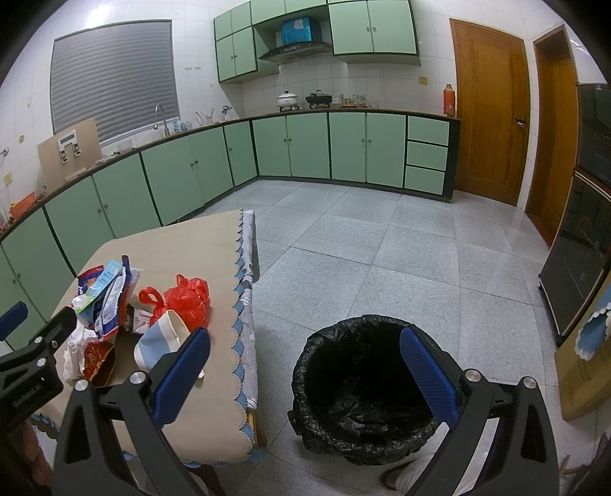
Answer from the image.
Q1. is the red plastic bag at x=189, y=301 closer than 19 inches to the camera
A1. yes

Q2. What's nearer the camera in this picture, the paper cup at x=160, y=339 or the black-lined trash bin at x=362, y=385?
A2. It's the paper cup.

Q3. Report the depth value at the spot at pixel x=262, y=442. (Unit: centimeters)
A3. The camera is 52.0 centimeters from the spot at pixel x=262, y=442.

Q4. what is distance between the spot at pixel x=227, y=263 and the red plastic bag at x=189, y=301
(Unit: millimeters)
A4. Estimated: 163 millimeters.

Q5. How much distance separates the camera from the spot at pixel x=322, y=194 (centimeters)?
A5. Approximately 211.3 centimeters.

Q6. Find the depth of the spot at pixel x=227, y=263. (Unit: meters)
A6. It's 0.419 meters away.

